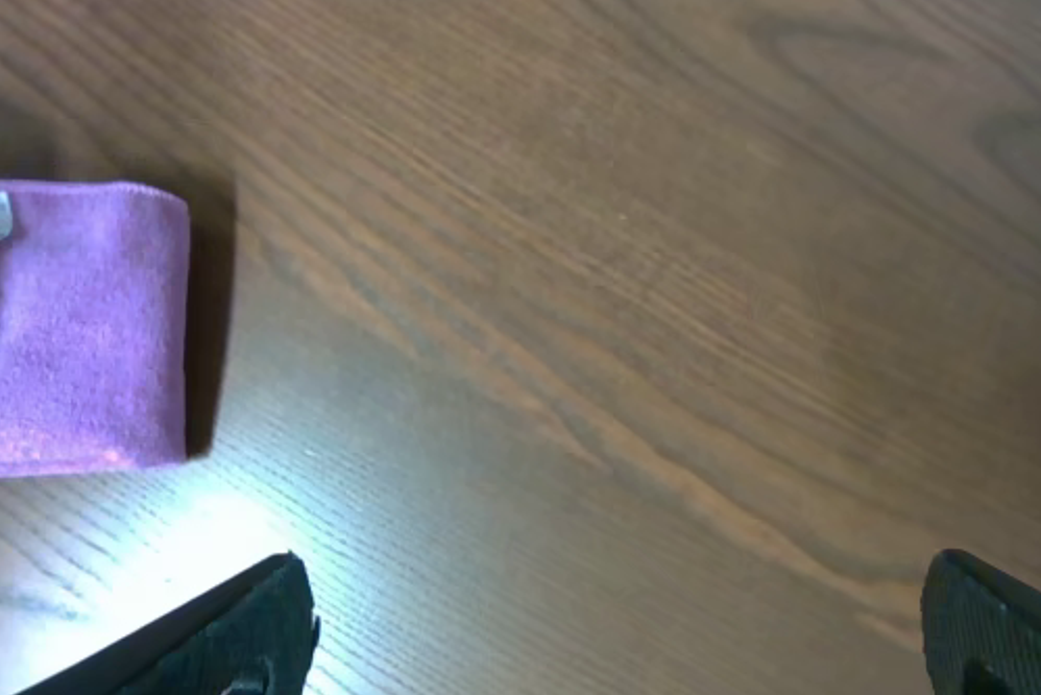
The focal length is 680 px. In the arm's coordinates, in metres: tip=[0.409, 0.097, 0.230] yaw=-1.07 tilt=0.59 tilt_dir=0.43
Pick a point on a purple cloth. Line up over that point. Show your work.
Purple cloth: at (67, 295)
Spot straight below the gripper: (586, 506)
Offset right in the picture ≈ -0.224 m
Offset up in the picture ≈ 0.091 m
Picture right, in the arm's axes = (cos(yaw), sin(yaw)) = (cos(-1.07), sin(-1.07)) = (0.480, -0.877)
Picture up, in the arm's axes = (-sin(yaw), cos(yaw)) = (0.877, 0.480)
Move = offset right · picture right + offset up · picture up = -0.224 · (0.480, -0.877) + 0.091 · (0.877, 0.480) = (-0.028, 0.240) m
Target = tip + move = (0.409, 0.097) + (-0.028, 0.240) = (0.381, 0.337) m
Length of the move = √((-0.028)² + 0.240²) = 0.242 m
Already lined up (within 0.02 m)? 0.242 ≥ 0.02, so no
